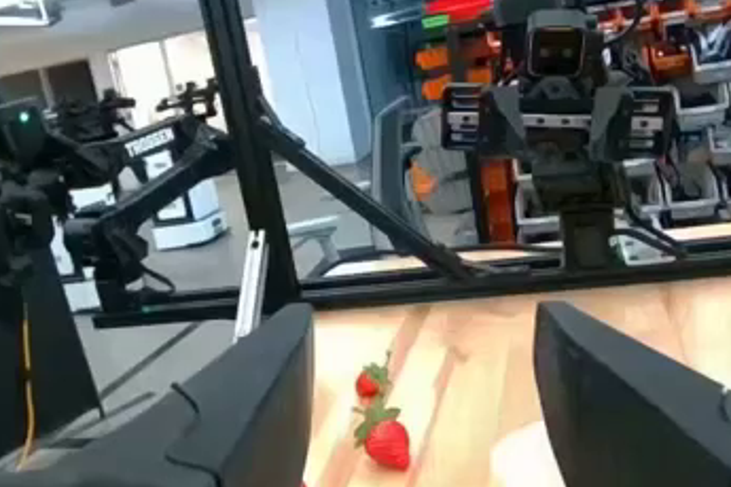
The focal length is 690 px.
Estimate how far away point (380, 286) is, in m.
0.819
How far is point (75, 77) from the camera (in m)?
4.907
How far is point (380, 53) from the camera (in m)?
5.163
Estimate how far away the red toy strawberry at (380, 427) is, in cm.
49.4
